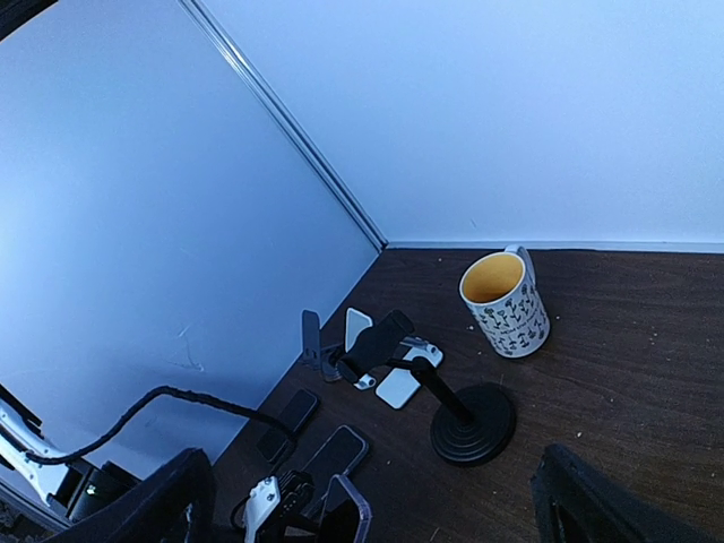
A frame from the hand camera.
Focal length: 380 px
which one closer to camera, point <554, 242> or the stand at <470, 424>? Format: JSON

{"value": "stand at <470, 424>"}

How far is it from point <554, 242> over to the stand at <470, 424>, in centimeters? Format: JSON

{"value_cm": 34.6}

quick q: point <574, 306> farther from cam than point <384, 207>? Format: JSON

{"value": false}

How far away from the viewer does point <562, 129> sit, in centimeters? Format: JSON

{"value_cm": 45.4}

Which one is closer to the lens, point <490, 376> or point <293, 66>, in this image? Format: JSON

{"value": "point <490, 376>"}

